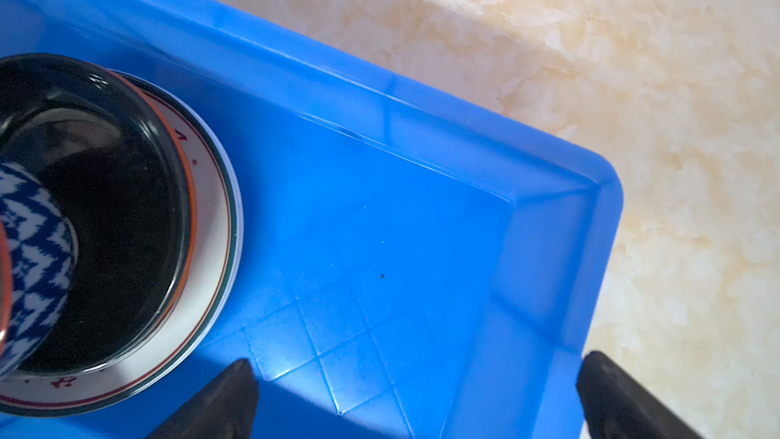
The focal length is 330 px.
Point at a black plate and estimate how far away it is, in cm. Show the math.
Pixel: (45, 108)
Edge pixels: (40, 54), (125, 351)
Span in pixels = √((125 - 40)² + (351 - 54)²) = 309 px
Real span ≈ 14.8 cm
Depth = focal length × real span / span in pixels = 330 × 14.8 / 309 = 15.8 cm
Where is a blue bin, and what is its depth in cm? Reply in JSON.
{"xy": [433, 222], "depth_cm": 22.9}
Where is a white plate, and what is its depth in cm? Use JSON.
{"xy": [25, 394], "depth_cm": 18.3}
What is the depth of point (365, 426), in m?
0.213
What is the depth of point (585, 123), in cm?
24.6
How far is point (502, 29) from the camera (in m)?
0.249
